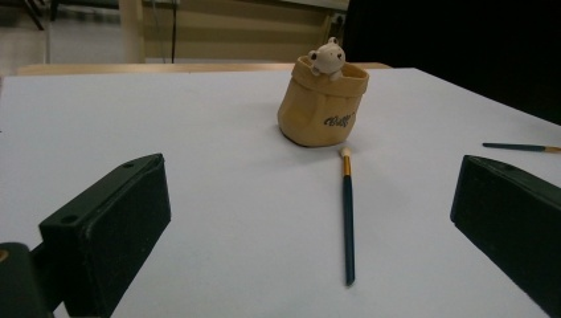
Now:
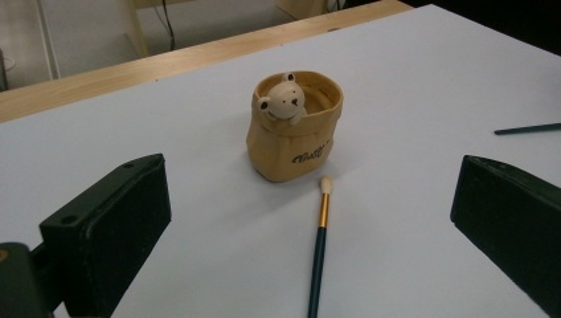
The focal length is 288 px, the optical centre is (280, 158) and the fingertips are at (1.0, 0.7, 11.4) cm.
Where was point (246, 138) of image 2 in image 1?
[278, 111]
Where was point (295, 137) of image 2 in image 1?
[331, 96]
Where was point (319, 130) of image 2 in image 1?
[350, 96]
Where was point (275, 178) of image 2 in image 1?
[305, 141]
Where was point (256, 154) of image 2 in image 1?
[289, 119]
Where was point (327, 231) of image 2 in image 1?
[352, 184]
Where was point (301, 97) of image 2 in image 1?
[343, 55]
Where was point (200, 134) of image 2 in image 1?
[231, 109]
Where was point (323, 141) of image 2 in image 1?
[350, 110]
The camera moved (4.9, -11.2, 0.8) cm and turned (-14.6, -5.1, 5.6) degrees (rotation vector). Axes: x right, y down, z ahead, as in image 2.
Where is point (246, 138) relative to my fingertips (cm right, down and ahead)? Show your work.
Match in image 1: (278, 111)
Lens distortion: small
Without the rotation = (278, 111) rotated by (14.6, 5.1, -5.6) degrees = (296, 30)
Parallax in y = 30 − 138 = -108 px
Pixels from centre = 30 − 158 = -128 px
Depth = (focal length × move down − pixels from centre × move ahead) / parallax = (288 × (-11.2) − (-128) × 0.8) / (-108) = (-3225.6 − (-102.4)) / (-108) = -3123.2 / (-108) = 28.9 cm
Right of the camera = (x − centre x) × depth / focal length = (246 − 280) × 28.9 / 288 = -3.4 cm
Down from the camera = (y − centre y) × depth / focal length = (138 − 158) × 28.9 / 288 = -2.0 cm
From the fingertips = (right, down, depth) − fingertips = (-3.4, -2.0, 28.9) − (1.0, 0.7, 11.4) = (-4.4, -2.7, 17.5) cm
Between the fingers? no
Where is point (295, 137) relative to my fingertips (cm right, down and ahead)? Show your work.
Match in image 1: (331, 96)
Lens distortion: small
Without the rotation = (331, 96) rotated by (14.6, 5.1, -5.6) degrees = (353, 4)
Parallax in y = 4 − 137 = -133 px
Pixels from centre = 4 − 158 = -154 px
Depth = (focal length × move down − pixels from centre × move ahead) / parallax = (288 × (-11.2) − (-154) × 0.8) / (-133) = (-3225.6 − (-123.2)) / (-133) = -3102.4 / (-133) = 23.3 cm
Right of the camera = (x − centre x) × depth / focal length = (295 − 280) × 23.3 / 288 = 1.2 cm
Down from the camera = (y − centre y) × depth / focal length = (137 − 158) × 23.3 / 288 = -1.7 cm
From the fingertips = (right, down, depth) − fingertips = (1.2, -1.7, 23.3) − (1.0, 0.7, 11.4) = (0.2, -2.4, 11.9) cm
Between the fingers? no
